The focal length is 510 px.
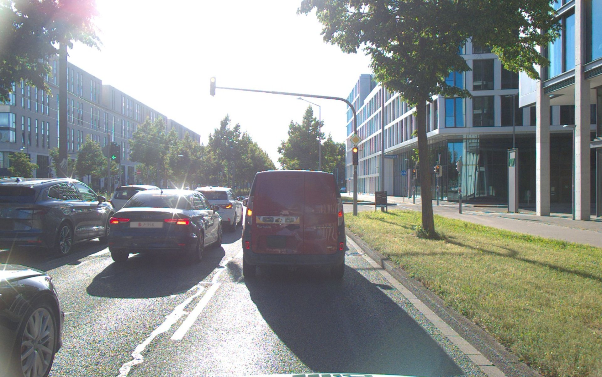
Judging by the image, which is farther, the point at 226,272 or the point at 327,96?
the point at 327,96

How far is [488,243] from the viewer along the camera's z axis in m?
13.0

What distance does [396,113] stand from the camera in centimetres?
7142

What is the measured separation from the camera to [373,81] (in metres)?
16.4

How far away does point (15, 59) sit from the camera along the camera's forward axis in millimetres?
13380

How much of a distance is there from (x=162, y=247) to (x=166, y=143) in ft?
232

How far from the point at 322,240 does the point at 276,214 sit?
85cm

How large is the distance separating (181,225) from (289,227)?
8.10ft

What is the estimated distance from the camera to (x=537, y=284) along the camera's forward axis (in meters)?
7.56

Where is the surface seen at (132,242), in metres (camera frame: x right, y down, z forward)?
(-3.20, 1.00, 9.31)

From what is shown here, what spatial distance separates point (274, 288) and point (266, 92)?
17521 mm

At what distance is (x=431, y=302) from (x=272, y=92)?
18645mm

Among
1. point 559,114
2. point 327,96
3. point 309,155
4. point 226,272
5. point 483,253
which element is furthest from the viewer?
point 309,155

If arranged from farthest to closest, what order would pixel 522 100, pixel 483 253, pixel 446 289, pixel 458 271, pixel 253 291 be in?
pixel 522 100, pixel 483 253, pixel 458 271, pixel 253 291, pixel 446 289

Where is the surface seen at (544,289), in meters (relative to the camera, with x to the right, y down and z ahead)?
(3.39, 1.41, 7.19)

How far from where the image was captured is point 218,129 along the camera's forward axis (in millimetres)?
69699

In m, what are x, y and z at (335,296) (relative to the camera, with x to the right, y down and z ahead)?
(0.42, 1.52, 7.29)

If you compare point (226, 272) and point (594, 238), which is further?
point (594, 238)

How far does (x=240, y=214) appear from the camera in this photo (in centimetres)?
1862

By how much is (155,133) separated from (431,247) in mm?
63457

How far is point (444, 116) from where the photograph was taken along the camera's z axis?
50.4m

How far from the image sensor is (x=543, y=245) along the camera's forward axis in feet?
43.7

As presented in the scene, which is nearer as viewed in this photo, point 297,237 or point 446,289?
point 446,289
